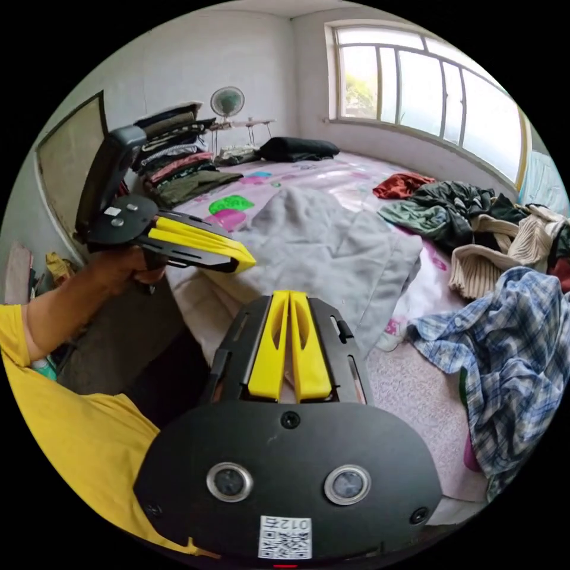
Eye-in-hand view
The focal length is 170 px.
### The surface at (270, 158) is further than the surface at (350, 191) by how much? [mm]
around 423 mm

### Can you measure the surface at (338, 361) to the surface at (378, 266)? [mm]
around 171 mm

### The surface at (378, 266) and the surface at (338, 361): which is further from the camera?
the surface at (378, 266)

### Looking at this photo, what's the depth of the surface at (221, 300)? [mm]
around 217 mm

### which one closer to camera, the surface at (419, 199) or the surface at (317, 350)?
the surface at (317, 350)

